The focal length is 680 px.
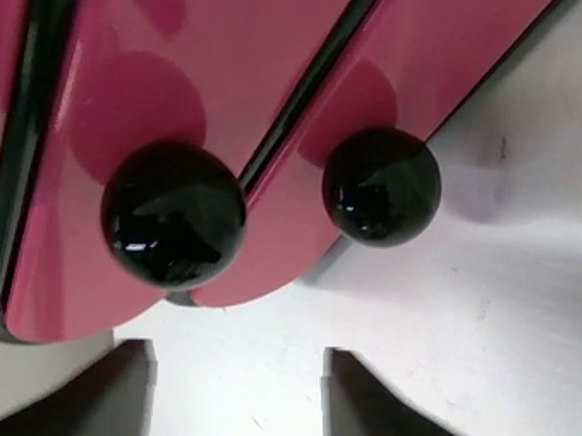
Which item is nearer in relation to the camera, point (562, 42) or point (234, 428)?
point (562, 42)

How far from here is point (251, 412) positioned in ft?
1.038

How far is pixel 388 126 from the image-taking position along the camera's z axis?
0.564ft

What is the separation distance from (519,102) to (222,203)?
0.298 ft

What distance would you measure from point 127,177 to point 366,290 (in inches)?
4.99

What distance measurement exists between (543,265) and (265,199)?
2.97 inches

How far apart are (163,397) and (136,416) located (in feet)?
0.909

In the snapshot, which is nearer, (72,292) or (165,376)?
(72,292)

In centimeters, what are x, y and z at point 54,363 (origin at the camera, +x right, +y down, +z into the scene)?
(-17.6, 10.8, 48.5)

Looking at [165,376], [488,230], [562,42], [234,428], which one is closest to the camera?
[562,42]

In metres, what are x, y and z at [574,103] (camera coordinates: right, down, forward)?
(0.068, -0.027, 0.169)

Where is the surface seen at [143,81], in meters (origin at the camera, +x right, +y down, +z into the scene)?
(-0.026, -0.024, 0.119)

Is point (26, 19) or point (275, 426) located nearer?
point (26, 19)

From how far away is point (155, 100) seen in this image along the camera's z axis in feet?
0.409

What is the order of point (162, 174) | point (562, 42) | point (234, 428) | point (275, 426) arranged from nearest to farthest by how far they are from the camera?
point (162, 174) → point (562, 42) → point (275, 426) → point (234, 428)

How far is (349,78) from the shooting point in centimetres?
14.8

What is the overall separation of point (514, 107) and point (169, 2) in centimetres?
10.8

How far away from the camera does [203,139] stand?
14.2 cm

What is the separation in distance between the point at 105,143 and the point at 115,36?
26mm

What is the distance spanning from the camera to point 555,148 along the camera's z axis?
174mm

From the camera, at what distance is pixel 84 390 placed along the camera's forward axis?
10.7cm

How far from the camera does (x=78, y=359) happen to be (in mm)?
495

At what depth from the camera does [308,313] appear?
0.269 m
